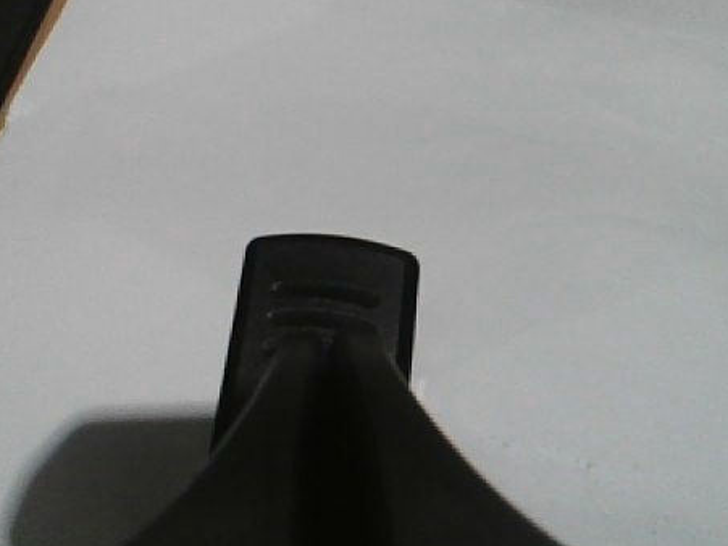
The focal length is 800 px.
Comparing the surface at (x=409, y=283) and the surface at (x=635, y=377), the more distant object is the surface at (x=635, y=377).
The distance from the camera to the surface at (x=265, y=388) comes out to 10 centimeters.
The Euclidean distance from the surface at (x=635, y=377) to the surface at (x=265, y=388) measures 12 centimeters.
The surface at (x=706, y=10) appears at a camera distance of 23 centimeters.
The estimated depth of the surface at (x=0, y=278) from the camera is 22 centimeters.
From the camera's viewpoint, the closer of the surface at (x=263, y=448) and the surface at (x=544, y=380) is the surface at (x=263, y=448).
